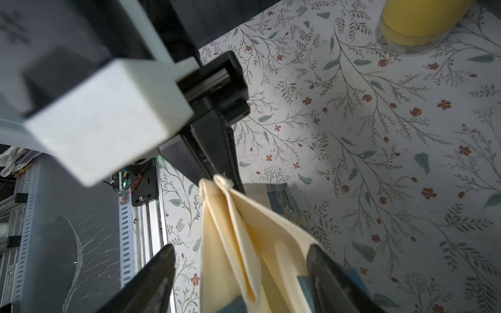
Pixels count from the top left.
Tell me whether the yellow pencil cup is above or below the gripper axis in the wrist view, and how far. Report lengths in inches. up: 5.3
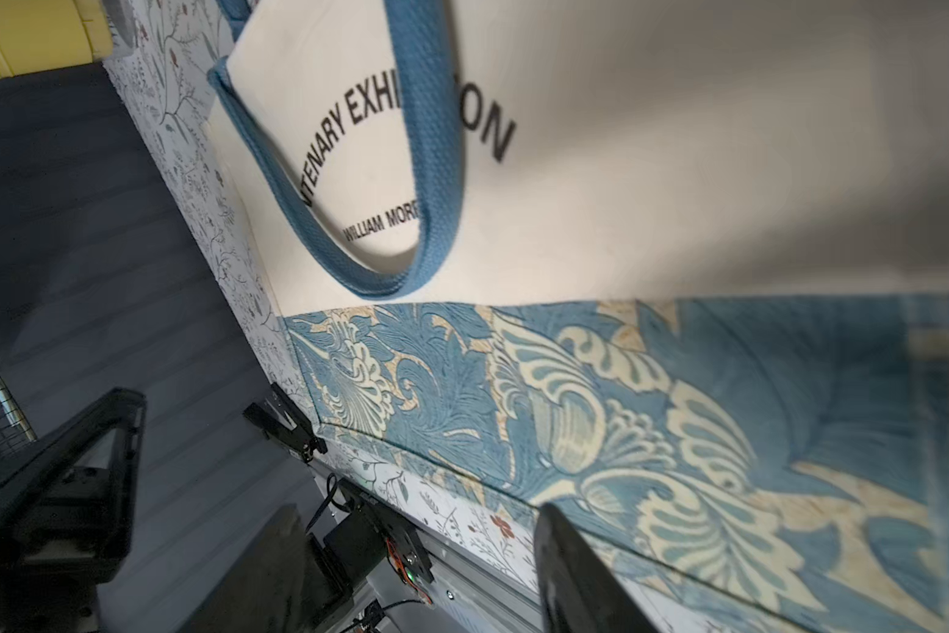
Tell me whether the canvas bag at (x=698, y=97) is above or below the gripper axis in the wrist view, and how far. Report lengths in inches. up: 3.3
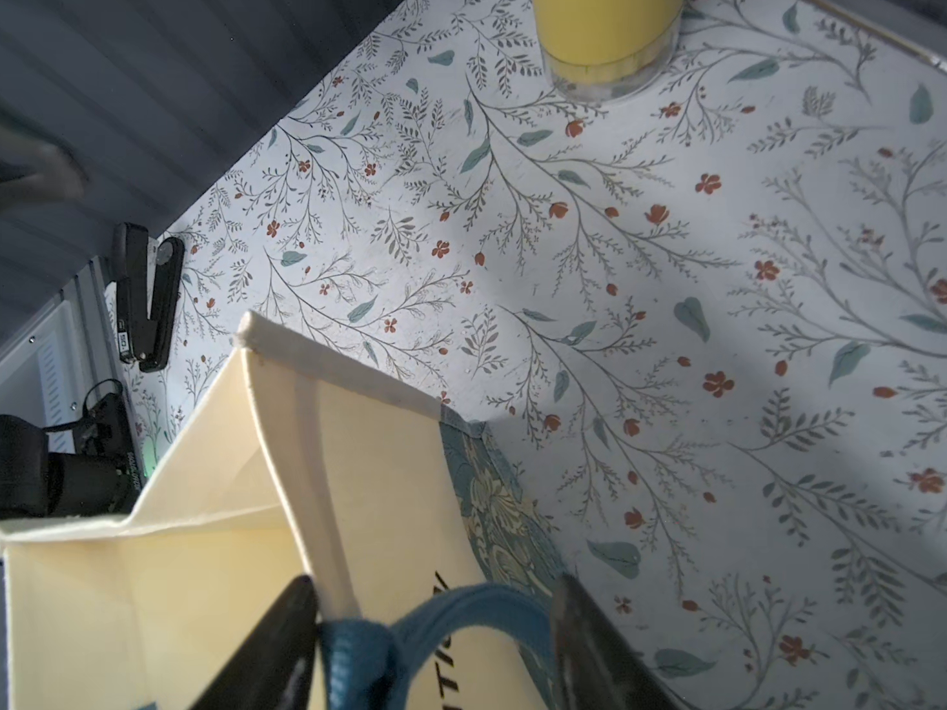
Tell me whether the bag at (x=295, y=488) is above or below the gripper axis in the wrist view, and how far. Report lengths in inches. up: 0.8
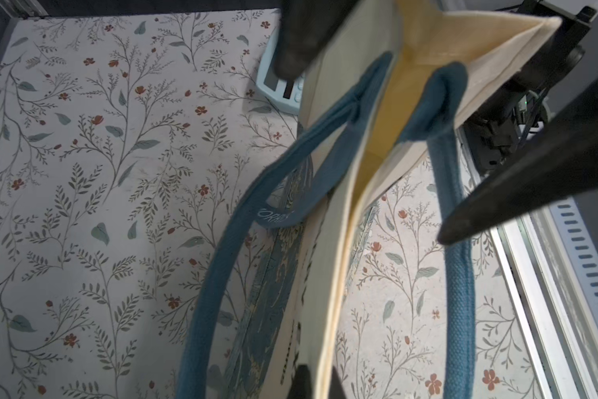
Tell me whether the bag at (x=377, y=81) is above or below the gripper axis in the wrist view, and how far. Report lengths in inches. up: 3.5
